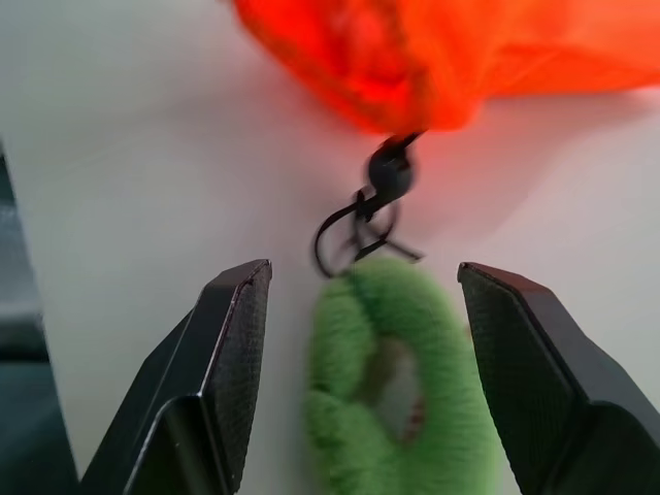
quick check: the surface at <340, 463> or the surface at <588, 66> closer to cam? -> the surface at <340, 463>
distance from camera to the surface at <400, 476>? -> 9.8 centimetres
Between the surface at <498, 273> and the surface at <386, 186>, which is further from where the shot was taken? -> the surface at <386, 186>
